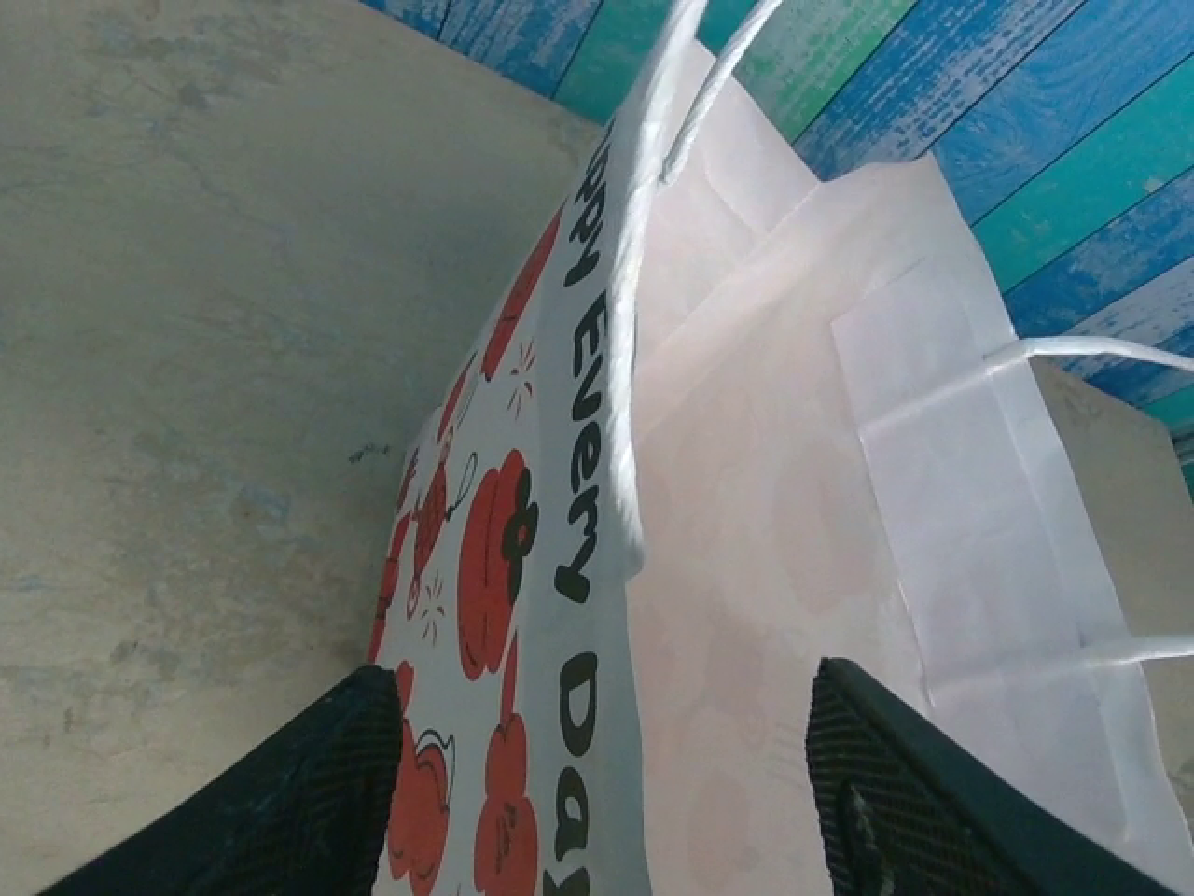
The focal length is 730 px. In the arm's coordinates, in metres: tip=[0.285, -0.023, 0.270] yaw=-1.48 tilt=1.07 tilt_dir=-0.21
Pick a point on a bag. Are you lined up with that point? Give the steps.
Bag: at (732, 294)
Where the gripper would land, going straight down: (558, 719)
Error right in the picture ≈ 0.076 m
Error up in the picture ≈ 0.143 m
Picture right, in the arm's axes = (cos(yaw), sin(yaw)) = (cos(-1.48), sin(-1.48)) = (0.091, -0.996)
Picture up, in the arm's axes = (-sin(yaw), cos(yaw)) = (0.996, 0.091)
Move = error right * picture right + error up * picture up = 0.076 * (0.091, -0.996) + 0.143 * (0.996, 0.091) = (0.149, -0.063) m
Goal = tip + move = (0.285, -0.023) + (0.149, -0.063) = (0.434, -0.086) m
Distance to move = sqrt(0.149^2 + (-0.063)^2) = 0.162 m
Lined up (within 0.02 m)? 0.162 >= 0.02, so no
